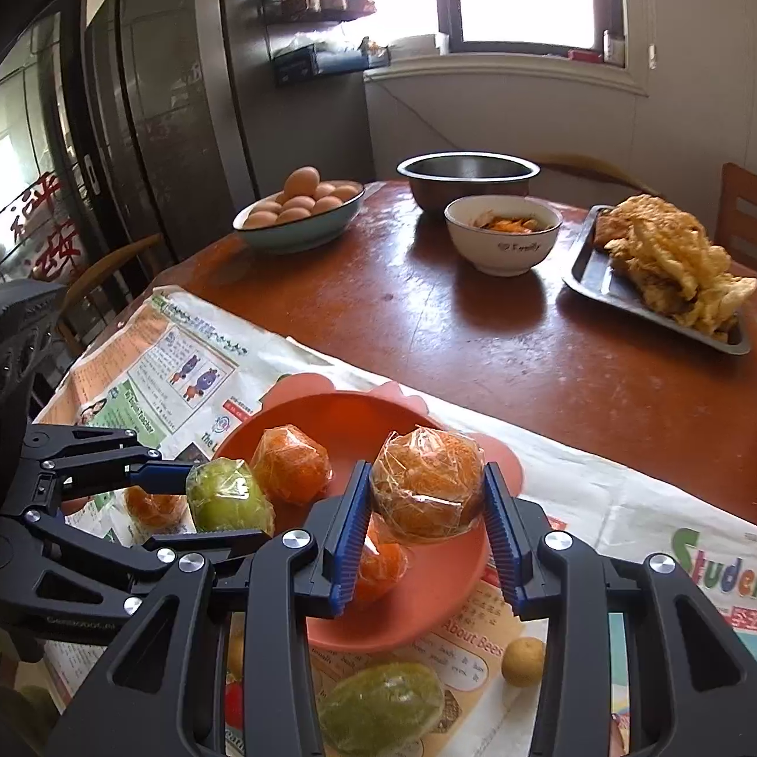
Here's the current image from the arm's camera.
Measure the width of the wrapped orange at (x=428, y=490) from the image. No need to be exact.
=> 3 centimetres
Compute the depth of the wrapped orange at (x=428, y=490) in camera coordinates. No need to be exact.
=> 10 centimetres
